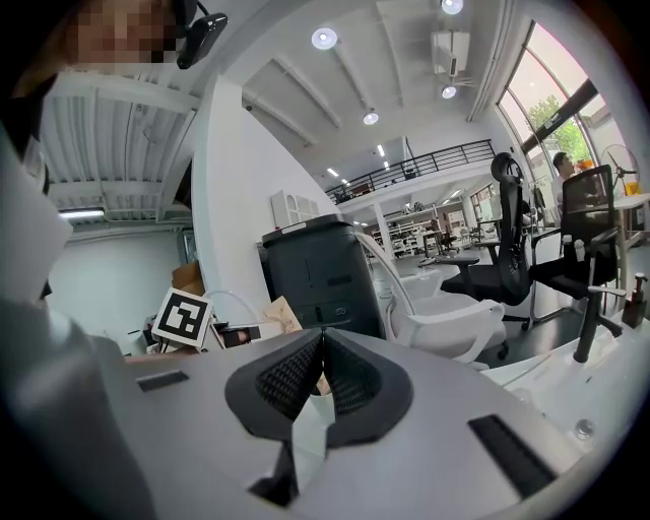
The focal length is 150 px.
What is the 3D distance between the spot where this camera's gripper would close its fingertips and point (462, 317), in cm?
49.8

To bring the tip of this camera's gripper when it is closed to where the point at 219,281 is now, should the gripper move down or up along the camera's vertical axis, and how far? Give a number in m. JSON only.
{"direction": "down", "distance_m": 0.057}

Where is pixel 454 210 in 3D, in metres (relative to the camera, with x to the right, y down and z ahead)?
(4.684, -1.655, 4.563)

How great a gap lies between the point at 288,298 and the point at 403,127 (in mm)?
6563

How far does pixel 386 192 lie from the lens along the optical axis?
4851mm

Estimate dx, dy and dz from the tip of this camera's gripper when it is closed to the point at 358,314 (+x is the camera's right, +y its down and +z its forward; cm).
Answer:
(16.4, 23.7, 62.2)

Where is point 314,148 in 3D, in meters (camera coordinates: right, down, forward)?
(-0.473, -4.211, 5.331)

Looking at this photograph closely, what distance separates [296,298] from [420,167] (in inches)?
236.33

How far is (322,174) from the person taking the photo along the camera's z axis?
6.069 m

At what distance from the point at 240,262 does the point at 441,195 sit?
655.1 centimetres

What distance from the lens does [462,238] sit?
408.5 cm

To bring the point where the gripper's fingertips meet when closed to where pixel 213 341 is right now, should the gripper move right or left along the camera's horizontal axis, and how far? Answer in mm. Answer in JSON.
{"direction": "left", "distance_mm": 138}

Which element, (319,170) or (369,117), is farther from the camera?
(319,170)

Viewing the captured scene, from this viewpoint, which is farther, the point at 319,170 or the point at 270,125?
the point at 319,170

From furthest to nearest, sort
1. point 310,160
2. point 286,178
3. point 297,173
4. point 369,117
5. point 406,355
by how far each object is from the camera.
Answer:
point 310,160 > point 369,117 > point 297,173 > point 286,178 > point 406,355

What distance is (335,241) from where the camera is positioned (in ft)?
2.378

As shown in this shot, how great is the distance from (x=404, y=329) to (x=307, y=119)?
633.2cm

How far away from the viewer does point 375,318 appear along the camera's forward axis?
0.760m

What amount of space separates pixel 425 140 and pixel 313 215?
17.354ft

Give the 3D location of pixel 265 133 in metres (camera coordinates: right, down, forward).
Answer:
(-1.119, -2.255, 2.287)

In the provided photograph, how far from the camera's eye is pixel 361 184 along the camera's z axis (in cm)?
553.0

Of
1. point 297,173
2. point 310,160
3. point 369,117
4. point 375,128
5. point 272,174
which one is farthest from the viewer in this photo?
point 310,160

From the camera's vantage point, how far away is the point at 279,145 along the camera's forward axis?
2.584 metres

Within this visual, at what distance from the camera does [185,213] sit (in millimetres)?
2433

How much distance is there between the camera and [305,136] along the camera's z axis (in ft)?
15.625

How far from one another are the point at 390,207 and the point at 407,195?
2.579 ft

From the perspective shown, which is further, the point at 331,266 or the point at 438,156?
the point at 438,156
